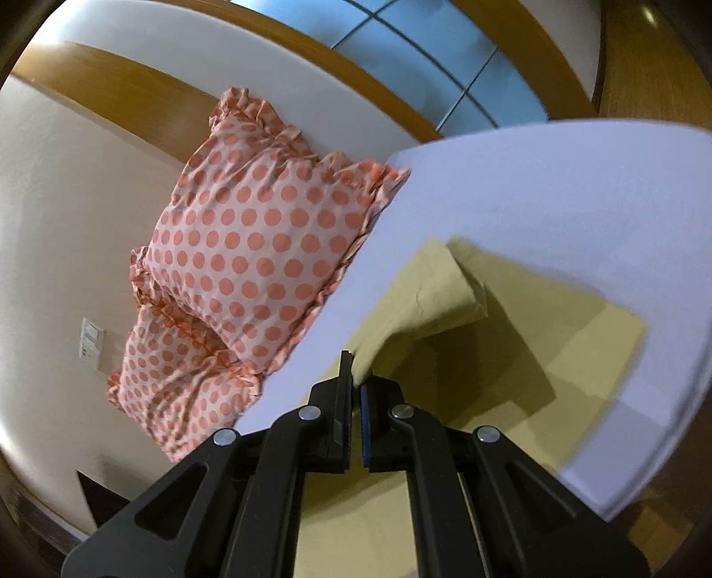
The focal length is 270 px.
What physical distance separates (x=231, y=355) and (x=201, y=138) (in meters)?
0.527

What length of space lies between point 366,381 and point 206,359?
0.619 m

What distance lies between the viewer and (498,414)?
0.419ft

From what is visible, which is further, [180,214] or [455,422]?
[180,214]

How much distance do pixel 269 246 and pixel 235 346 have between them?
0.201 m

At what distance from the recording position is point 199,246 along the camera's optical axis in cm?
41.6

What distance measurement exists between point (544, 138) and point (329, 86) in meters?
0.510

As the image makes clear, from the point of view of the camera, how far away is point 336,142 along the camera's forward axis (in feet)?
1.801

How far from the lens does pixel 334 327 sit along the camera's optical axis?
35.9 cm

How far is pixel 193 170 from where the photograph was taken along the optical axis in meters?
0.412

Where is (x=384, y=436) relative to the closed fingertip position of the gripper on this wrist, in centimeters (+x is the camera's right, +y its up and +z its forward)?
(0.7, -0.6, -5.7)

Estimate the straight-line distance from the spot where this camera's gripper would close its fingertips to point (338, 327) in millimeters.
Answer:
220

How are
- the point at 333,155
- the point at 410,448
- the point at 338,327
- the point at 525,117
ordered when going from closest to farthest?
the point at 410,448 < the point at 338,327 < the point at 333,155 < the point at 525,117

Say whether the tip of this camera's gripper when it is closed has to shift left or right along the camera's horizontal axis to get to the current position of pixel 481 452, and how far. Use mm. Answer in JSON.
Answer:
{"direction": "right", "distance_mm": 33}

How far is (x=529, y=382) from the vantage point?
123 millimetres

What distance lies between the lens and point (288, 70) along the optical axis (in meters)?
0.466

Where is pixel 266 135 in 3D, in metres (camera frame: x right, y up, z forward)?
(-0.171, 0.298, 0.449)

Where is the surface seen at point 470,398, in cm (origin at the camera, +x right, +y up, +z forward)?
(7.1, -6.7, 15.0)

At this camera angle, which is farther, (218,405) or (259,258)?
(218,405)

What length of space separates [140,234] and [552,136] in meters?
0.780

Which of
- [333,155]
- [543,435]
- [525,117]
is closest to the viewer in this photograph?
[543,435]

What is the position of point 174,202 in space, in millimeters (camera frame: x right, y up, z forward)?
(-353, 171, 431)

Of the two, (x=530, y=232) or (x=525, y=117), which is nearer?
(x=530, y=232)

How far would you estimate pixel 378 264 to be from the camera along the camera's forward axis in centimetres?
34.3

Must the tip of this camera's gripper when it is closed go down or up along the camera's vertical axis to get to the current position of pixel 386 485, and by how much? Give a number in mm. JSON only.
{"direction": "down", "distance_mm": 102}

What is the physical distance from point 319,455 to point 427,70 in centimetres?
119.2

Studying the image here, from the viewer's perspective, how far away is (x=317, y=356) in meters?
0.357
